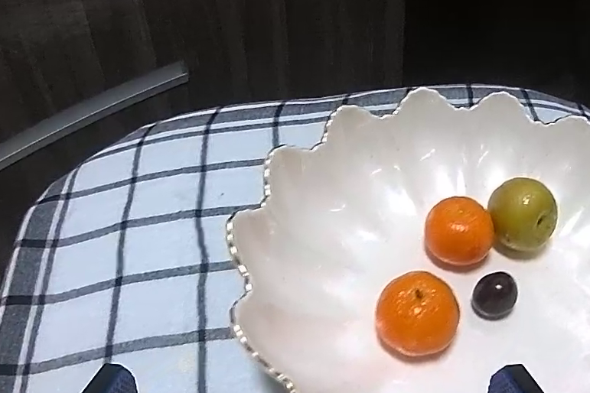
If this photo were rotated 180 degrees, which would then sit nearer the top edge, the green fruit near (523, 211) or the blueberry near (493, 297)?
A: the blueberry
B: the green fruit
Answer:
A
If a cloth is pulled across the picture starting from the right edge, which gets covered first: the large orange mandarin near (417, 307) or the green fruit near (523, 211)?
A: the large orange mandarin
B: the green fruit
Answer:
B
If you slide a sheet of paper down over the printed photo from its top edge, which of the blueberry or the green fruit near (523, 211) gets hidden first?
A: the blueberry
B: the green fruit
Answer:
B
Suppose the green fruit near (523, 211) is pushed on its right side, camera view. Does it slide toward the large orange mandarin near (417, 307)?
A: yes
B: no
Answer:
A
If something struck the blueberry on its left as seen in the photo, would the blueberry move toward the middle or the edge of the frame?
A: the middle
B: the edge
Answer:
B
